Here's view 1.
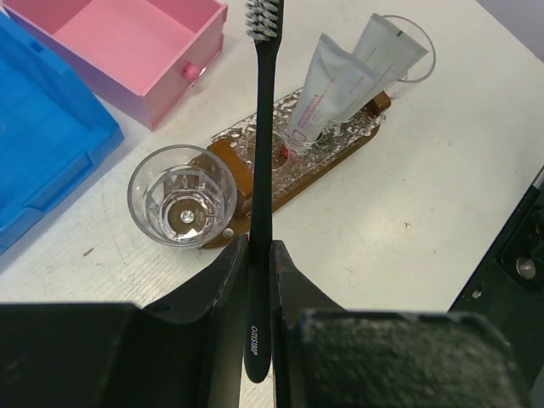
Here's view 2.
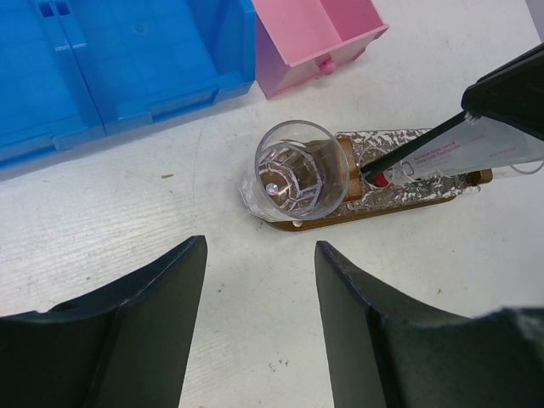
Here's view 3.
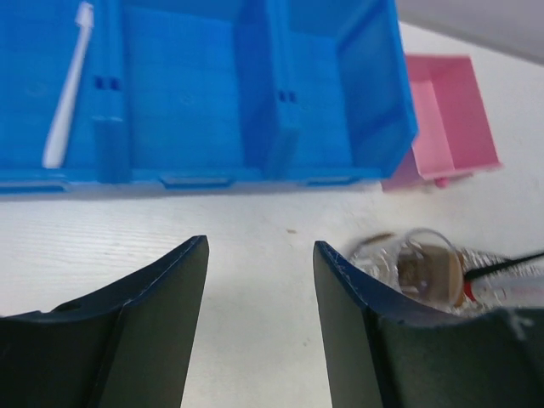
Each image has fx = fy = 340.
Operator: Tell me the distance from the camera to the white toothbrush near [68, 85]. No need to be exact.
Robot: About 34 cm.
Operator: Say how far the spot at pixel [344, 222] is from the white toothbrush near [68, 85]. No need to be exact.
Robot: About 35 cm.
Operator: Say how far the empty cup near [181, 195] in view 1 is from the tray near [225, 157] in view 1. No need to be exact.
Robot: About 8 cm.
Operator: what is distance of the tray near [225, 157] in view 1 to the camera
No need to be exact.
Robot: About 29 cm.
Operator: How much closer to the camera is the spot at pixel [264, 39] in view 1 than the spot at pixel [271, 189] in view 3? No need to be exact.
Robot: 30 cm.
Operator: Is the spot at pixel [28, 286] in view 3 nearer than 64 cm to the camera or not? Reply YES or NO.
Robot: YES.
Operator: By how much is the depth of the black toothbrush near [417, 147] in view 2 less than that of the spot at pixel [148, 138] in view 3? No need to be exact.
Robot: 9 cm.
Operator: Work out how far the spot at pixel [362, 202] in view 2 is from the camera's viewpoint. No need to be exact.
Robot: About 31 cm.
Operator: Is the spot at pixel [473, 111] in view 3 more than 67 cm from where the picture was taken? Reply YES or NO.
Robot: NO.
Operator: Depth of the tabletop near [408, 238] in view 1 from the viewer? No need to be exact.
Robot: About 42 cm.
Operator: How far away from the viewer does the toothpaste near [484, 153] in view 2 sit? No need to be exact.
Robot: About 27 cm.
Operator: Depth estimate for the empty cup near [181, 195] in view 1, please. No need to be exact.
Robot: About 34 cm.
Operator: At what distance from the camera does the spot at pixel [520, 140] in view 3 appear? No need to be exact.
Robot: About 59 cm.
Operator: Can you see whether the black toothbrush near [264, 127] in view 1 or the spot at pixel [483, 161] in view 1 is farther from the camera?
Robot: The spot at pixel [483, 161] in view 1.
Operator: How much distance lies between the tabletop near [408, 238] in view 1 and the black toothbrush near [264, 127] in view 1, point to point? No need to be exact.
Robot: About 35 cm.
